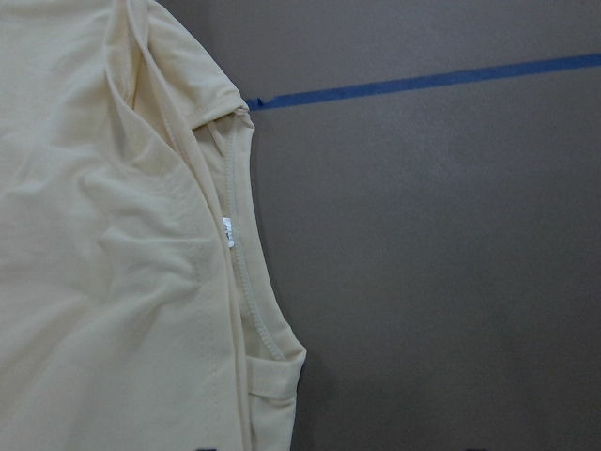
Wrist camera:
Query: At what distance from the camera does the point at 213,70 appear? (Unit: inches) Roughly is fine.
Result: The point at 213,70 sits about 12 inches away.
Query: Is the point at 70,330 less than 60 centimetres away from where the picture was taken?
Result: Yes.
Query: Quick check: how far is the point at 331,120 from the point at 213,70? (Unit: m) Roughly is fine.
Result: Just about 0.09 metres.
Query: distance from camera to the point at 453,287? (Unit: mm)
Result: The point at 453,287 sits about 241 millimetres away.
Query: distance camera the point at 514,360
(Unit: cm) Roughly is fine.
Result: 22 centimetres.
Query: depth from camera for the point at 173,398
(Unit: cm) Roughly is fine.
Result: Estimated at 23 centimetres.
